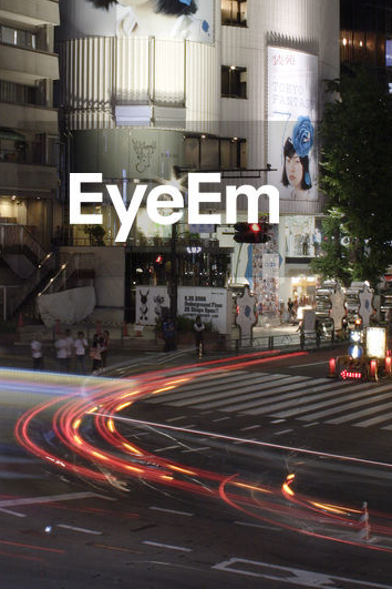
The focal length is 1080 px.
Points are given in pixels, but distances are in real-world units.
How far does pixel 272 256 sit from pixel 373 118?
43.9 feet

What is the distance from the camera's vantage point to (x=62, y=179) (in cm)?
7004

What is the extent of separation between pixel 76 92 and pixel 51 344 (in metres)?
23.1

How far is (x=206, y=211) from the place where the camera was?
238 ft

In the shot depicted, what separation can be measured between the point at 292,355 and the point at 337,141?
73.3ft

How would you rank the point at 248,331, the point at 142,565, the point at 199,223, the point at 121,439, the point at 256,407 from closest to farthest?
the point at 142,565, the point at 121,439, the point at 256,407, the point at 248,331, the point at 199,223

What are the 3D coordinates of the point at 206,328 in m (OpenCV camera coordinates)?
(0.51, 1.67, 54.22)

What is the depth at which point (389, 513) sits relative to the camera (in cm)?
2185

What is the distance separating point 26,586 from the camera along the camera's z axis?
1634 centimetres

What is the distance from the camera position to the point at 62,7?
228 feet

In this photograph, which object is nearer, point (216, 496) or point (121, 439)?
point (216, 496)

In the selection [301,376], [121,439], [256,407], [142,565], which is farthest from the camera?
[301,376]

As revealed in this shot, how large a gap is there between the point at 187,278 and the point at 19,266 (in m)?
10.7

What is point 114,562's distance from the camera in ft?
58.0

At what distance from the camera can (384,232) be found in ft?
225

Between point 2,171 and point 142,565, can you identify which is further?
point 2,171

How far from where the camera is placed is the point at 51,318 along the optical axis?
5730 centimetres

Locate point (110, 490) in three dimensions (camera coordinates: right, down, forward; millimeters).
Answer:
(-1811, 4090, 23186)

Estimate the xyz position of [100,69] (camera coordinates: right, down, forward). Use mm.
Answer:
(-6166, -14478, 68819)

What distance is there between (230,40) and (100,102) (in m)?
13.3

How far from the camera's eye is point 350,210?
2726 inches

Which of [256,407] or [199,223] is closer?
[256,407]

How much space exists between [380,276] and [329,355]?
16.7 meters
